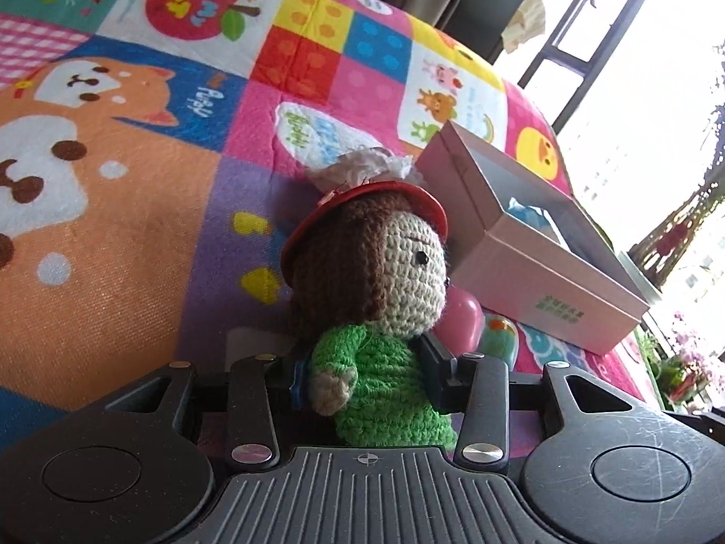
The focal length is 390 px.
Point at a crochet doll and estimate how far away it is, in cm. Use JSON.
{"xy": [363, 266], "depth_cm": 12.6}
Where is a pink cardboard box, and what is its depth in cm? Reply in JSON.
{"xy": [578, 295], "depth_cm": 25.6}
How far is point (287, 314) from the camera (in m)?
0.178
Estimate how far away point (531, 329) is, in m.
0.281
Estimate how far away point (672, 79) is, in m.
1.802
